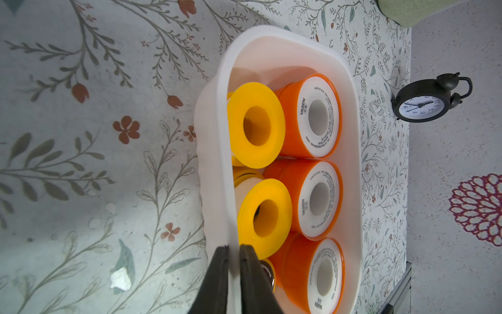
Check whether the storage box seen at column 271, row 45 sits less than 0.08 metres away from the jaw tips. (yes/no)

no

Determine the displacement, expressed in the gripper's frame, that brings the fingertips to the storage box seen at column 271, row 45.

right: 0.023 metres, up: 0.097 metres and forward: 0.081 metres

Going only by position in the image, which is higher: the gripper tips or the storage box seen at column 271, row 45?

the storage box seen at column 271, row 45

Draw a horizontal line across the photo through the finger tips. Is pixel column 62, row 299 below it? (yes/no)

yes

